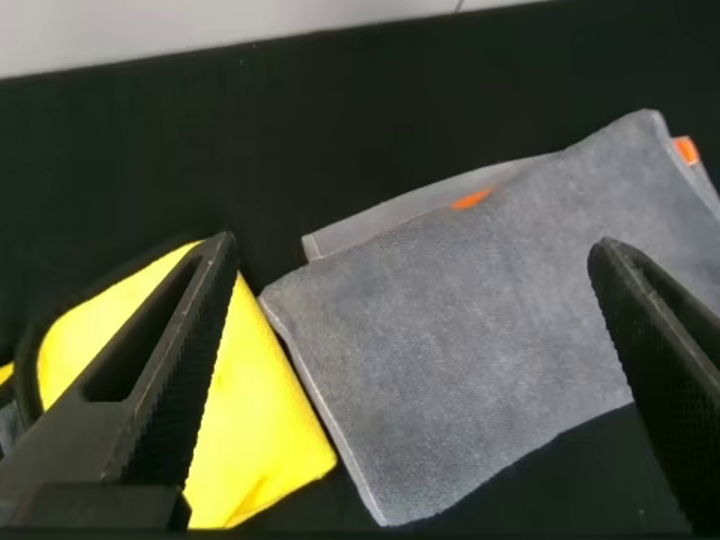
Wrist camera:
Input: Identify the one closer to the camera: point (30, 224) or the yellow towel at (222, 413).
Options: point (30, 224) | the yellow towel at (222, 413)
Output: the yellow towel at (222, 413)
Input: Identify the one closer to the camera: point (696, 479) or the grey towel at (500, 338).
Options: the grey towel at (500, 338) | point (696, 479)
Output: point (696, 479)
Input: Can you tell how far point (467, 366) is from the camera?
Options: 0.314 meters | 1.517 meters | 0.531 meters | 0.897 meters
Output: 0.314 meters
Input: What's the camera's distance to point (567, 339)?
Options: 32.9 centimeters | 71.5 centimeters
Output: 32.9 centimeters
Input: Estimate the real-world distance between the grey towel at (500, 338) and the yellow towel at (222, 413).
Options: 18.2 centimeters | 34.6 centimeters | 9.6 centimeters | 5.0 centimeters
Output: 18.2 centimeters
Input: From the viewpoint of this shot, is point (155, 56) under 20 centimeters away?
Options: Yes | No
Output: No
